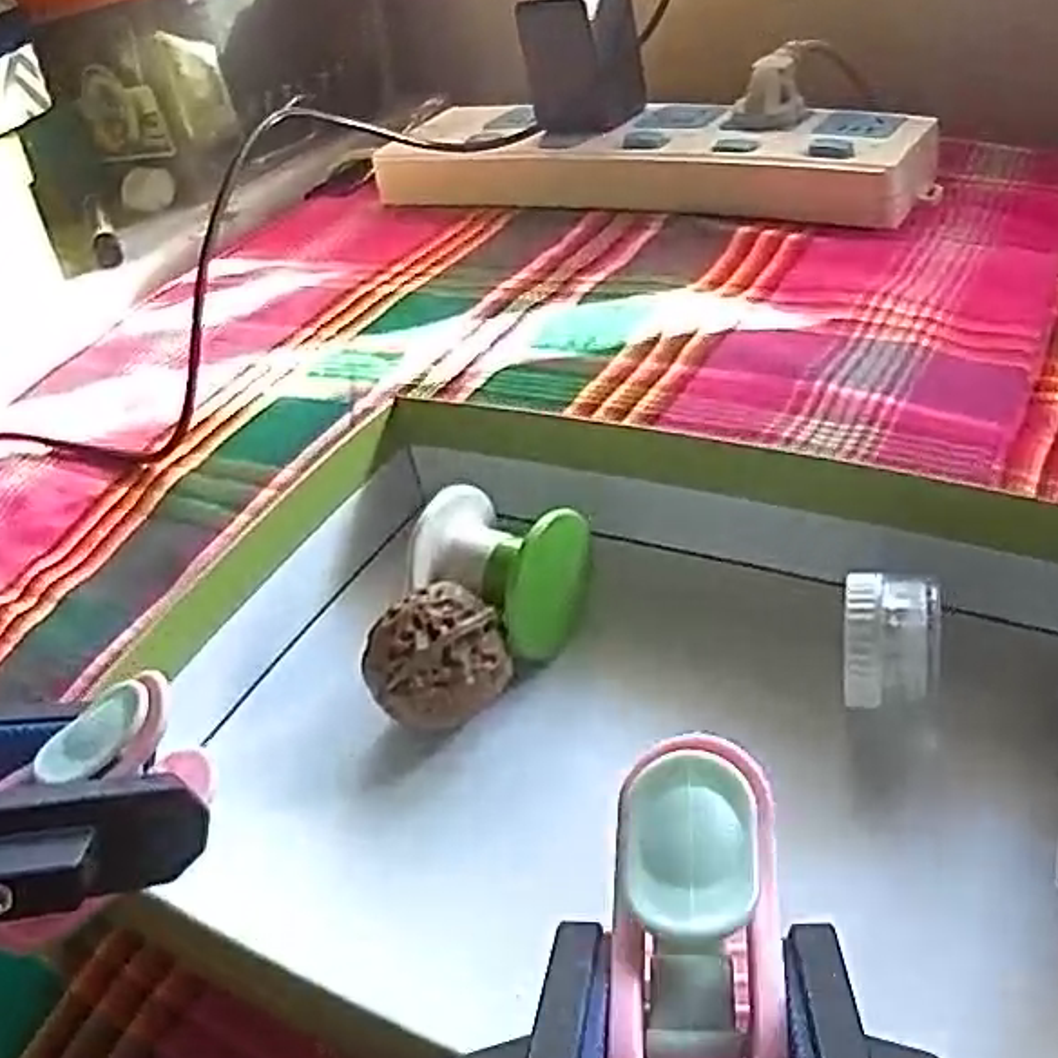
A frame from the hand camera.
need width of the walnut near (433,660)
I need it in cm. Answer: 3.1 cm
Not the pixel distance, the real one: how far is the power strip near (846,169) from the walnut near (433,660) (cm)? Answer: 27.5 cm
